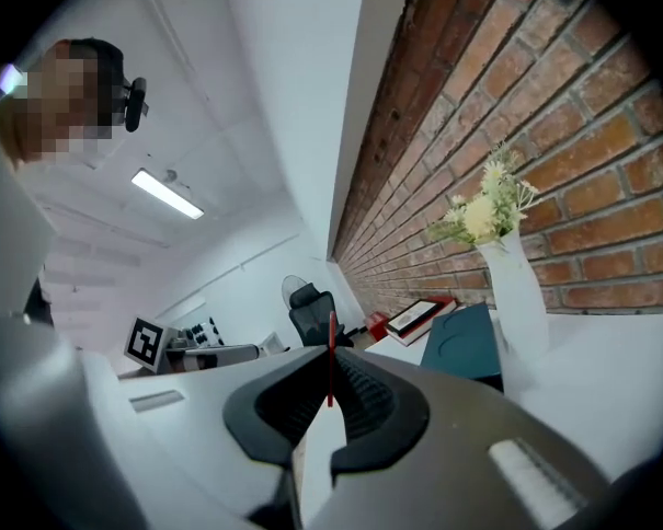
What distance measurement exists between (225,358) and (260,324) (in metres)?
3.011

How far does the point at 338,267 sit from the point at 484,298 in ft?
8.438

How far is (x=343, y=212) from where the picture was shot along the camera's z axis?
4.084 feet

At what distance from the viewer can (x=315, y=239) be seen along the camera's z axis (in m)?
2.718

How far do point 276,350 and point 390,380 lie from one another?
9.826ft

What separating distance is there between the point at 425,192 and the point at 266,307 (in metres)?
2.980

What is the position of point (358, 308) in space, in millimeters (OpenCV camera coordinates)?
(492, 778, 2884)

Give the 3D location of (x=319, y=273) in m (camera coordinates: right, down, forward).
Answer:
(-0.217, 0.147, 2.956)

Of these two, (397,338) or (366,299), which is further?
(366,299)

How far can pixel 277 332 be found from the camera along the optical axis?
2795mm

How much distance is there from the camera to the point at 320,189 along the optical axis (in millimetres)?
965

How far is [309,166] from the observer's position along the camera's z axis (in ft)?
3.037

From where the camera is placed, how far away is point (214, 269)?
2850 mm

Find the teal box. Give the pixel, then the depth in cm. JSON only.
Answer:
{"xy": [467, 337], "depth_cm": 26.1}

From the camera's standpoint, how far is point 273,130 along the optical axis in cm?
133.6

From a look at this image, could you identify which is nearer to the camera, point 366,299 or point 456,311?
point 456,311

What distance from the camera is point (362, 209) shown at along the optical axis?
91.5 centimetres

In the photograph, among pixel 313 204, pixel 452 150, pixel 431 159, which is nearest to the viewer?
pixel 452 150
